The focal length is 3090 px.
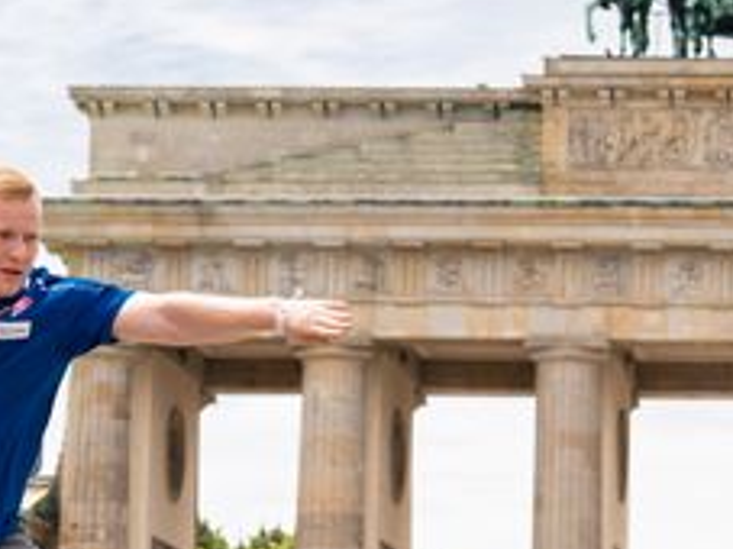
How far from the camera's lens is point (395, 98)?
66.9 m

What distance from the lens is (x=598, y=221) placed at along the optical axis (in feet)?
214

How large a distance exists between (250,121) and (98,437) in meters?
7.69

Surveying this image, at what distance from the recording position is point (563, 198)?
65089mm

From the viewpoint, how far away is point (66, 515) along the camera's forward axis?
65615mm

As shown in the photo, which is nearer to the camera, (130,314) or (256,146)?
(130,314)

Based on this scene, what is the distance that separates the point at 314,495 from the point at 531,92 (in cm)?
987

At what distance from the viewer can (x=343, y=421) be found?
214 ft

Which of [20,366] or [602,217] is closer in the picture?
[20,366]

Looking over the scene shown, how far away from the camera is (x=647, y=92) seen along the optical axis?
66.2m

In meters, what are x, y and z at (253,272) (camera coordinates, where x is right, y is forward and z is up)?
(-2.39, 66.01, 0.03)

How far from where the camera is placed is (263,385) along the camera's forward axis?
71301 millimetres

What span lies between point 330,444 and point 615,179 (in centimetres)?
827

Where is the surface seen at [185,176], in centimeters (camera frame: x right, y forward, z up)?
(-389, 6722, 213)

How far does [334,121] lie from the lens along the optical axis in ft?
221

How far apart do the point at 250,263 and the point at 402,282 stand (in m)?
3.26

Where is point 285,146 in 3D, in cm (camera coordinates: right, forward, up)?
(-175, 6744, 277)

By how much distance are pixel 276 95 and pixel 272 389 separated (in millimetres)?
7598

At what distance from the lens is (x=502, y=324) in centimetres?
6553

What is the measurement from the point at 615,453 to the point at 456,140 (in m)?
7.91

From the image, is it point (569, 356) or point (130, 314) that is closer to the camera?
point (130, 314)
